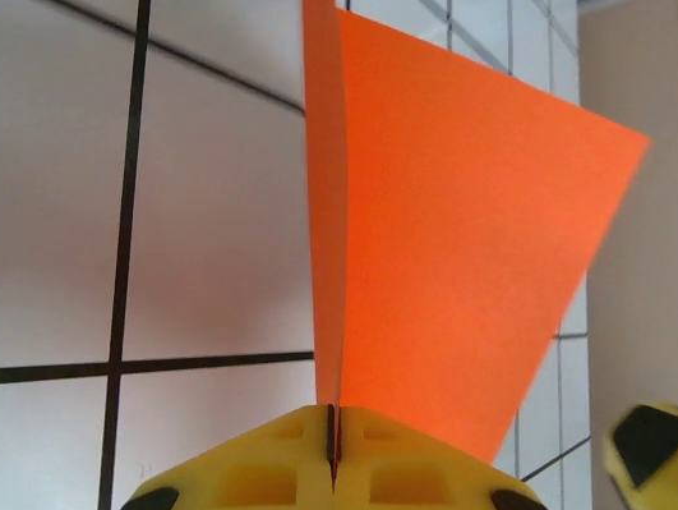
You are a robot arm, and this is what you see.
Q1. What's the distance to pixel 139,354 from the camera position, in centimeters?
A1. 14.9 centimeters

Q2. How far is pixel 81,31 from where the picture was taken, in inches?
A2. 5.5 inches

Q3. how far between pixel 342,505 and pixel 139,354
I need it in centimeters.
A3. 10.6 centimeters

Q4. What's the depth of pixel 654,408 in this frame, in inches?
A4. 6.6 inches

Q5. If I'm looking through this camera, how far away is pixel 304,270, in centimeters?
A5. 20.4 centimeters

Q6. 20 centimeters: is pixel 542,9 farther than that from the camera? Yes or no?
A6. yes

